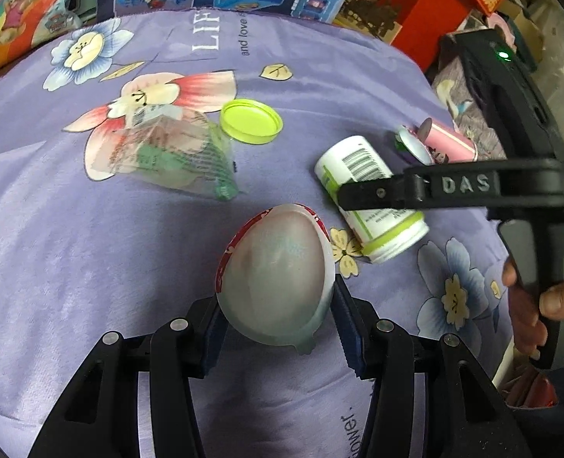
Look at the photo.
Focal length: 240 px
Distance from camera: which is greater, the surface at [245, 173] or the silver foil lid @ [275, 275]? surface at [245, 173]
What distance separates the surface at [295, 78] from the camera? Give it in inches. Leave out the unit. 9
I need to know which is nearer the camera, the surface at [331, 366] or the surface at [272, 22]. surface at [331, 366]
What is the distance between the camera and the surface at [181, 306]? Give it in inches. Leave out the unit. 5
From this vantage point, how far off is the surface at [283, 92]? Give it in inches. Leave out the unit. 9
